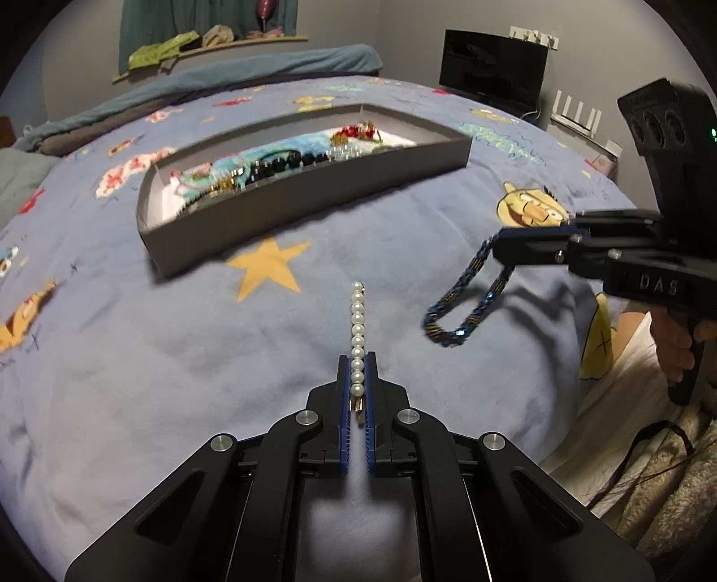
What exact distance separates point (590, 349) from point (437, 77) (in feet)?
6.825

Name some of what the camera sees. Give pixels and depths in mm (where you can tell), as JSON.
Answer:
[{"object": "grey jewelry tray", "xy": [314, 197], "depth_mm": 174}, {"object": "furry blanket", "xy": [663, 493]}, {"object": "black monitor", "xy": [493, 81], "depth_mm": 1068}, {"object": "pearl hair clip", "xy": [357, 323], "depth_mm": 131}, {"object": "bracelet", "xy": [466, 309]}]

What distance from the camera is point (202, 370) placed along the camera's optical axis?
11.3 cm

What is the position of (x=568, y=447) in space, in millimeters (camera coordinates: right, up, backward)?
(114, -83, -100)

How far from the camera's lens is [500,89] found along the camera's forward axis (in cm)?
106.8

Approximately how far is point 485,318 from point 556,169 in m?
0.407

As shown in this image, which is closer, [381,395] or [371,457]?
[371,457]

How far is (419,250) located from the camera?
0.565 feet

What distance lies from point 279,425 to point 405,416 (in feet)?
0.126

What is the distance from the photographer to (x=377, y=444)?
0.071 metres

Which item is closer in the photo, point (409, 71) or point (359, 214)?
point (359, 214)

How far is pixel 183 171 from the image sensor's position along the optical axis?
245 millimetres

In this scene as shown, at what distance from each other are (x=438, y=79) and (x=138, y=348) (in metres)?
2.156

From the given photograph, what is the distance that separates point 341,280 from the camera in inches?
6.04

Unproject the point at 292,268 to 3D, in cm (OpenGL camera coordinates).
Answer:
(-3.7, 1.6, -15.4)

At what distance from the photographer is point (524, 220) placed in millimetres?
203

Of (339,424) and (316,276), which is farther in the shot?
(316,276)

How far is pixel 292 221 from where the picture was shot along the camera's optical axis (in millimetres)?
177
